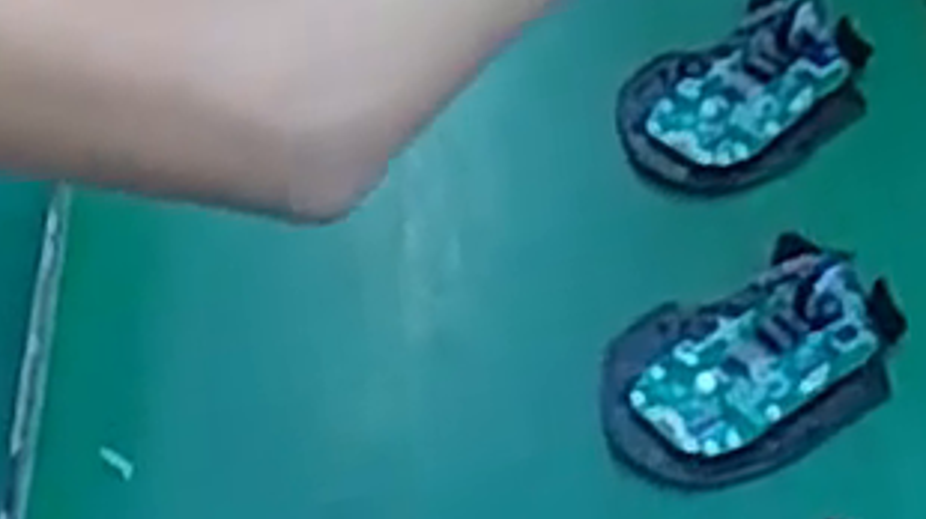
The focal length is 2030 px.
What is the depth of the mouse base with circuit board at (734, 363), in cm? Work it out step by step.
Edge pixels: (609, 449), (891, 290)
True size: about 11.2 cm
Size in pixels = sqrt((891 - 609)^2 + (449 - 290)^2) = 324 px
Distance = focal length * true size / size in pixels = 2030 * 11.2 / 324 = 70.2 cm
